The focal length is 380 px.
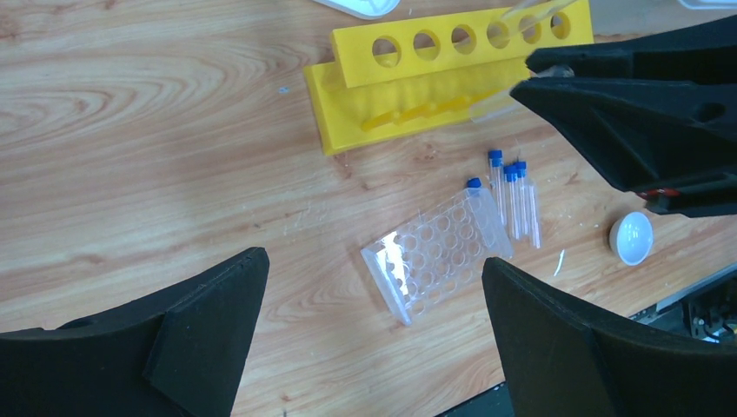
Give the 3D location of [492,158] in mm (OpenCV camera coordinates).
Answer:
(123, -56, 393)

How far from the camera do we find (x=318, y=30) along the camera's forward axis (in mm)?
328

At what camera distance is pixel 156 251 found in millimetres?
297

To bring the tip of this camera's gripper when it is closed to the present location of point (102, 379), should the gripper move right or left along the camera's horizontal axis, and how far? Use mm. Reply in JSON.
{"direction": "left", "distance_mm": 44}

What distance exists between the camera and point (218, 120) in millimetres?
305

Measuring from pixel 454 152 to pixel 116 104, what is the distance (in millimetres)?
296

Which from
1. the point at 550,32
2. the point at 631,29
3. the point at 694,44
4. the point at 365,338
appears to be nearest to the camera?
the point at 694,44

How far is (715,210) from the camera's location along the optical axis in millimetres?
163

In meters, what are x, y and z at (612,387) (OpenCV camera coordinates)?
(0.043, 0.032, 0.067)

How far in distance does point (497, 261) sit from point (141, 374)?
0.110 m

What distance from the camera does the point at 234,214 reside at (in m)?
0.315

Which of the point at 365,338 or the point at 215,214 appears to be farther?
the point at 365,338

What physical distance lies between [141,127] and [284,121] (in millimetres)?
110

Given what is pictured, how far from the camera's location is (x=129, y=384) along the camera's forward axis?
68 mm

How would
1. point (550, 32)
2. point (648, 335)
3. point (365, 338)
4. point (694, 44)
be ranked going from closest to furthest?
point (648, 335), point (694, 44), point (550, 32), point (365, 338)

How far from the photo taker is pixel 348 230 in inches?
13.83

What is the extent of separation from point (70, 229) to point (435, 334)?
0.333 m

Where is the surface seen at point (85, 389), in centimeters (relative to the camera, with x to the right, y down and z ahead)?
(-4.6, 2.8, 5.8)

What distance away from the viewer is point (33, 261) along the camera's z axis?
10.60 inches

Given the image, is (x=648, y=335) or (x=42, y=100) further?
(x=42, y=100)

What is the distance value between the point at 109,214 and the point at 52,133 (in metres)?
0.068

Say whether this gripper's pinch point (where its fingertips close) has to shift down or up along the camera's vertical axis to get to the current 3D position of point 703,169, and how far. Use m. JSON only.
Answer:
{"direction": "up", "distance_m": 0.036}

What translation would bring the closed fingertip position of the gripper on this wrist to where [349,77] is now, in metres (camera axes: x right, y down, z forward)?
(-0.016, -0.108, 0.100)

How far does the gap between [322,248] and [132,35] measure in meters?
0.224

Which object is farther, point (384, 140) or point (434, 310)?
point (434, 310)

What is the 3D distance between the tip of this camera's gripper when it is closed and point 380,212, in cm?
21.2

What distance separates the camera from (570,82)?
0.170m
